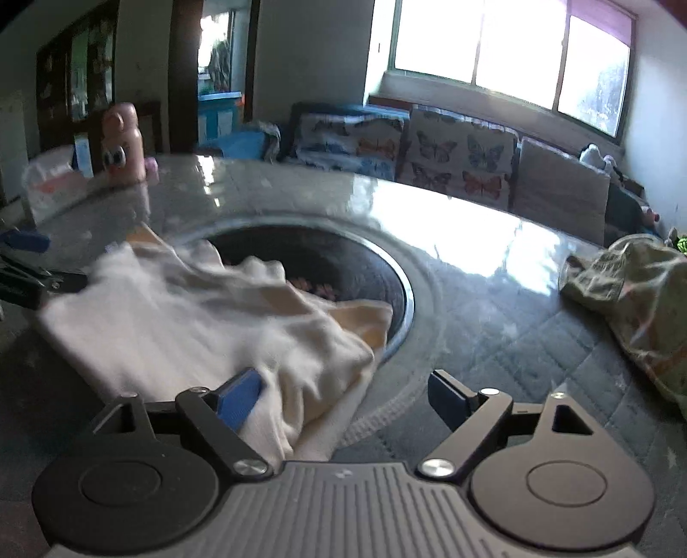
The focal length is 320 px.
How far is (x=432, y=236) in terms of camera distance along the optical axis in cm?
37.3

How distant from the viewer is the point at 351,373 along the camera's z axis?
17.7 centimetres

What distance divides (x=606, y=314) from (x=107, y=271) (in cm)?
49.4

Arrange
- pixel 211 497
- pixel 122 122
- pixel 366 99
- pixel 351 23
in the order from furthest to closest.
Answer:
pixel 366 99 > pixel 351 23 > pixel 122 122 > pixel 211 497

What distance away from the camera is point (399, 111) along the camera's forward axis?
166.3 cm

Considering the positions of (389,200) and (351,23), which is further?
(351,23)

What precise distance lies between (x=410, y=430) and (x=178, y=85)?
112.94 inches

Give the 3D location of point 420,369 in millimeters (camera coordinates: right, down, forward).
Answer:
(52, 48, 207)

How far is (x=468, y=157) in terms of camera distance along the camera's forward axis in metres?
1.455

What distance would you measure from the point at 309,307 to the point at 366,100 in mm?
1977

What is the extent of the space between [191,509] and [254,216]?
1.207 feet

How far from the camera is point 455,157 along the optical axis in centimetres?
147.4

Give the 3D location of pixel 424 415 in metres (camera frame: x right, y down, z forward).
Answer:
(0.049, 0.070, 0.178)

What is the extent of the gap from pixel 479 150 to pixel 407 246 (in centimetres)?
144.2

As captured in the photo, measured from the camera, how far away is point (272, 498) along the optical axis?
4.6 centimetres

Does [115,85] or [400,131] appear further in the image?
[115,85]

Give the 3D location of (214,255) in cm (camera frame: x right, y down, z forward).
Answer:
(-11.3, -3.8, 26.3)

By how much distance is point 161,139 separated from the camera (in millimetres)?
2163

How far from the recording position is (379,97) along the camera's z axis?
5.824ft

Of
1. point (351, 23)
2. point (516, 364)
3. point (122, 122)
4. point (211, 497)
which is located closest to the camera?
point (211, 497)

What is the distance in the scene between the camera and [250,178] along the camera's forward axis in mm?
489

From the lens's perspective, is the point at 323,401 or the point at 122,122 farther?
the point at 122,122

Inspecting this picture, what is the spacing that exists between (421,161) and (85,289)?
1.640 meters
